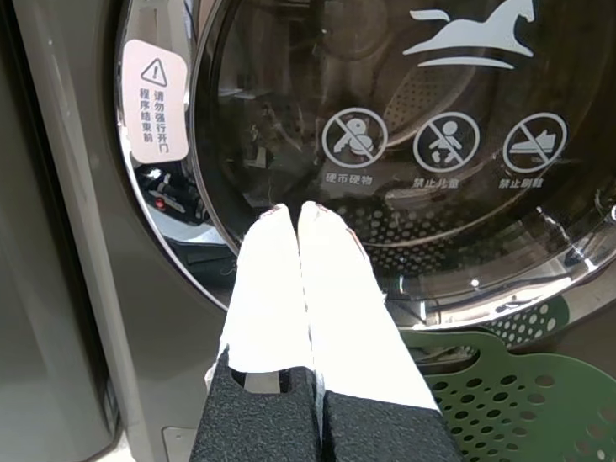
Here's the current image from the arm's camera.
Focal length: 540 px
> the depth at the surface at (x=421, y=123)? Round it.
Approximately 45 centimetres
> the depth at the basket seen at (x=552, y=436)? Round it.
Approximately 69 centimetres
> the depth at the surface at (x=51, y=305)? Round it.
Approximately 60 centimetres
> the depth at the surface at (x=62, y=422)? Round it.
Approximately 70 centimetres
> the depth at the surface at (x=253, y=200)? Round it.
Approximately 48 centimetres
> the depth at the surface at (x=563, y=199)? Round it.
Approximately 52 centimetres
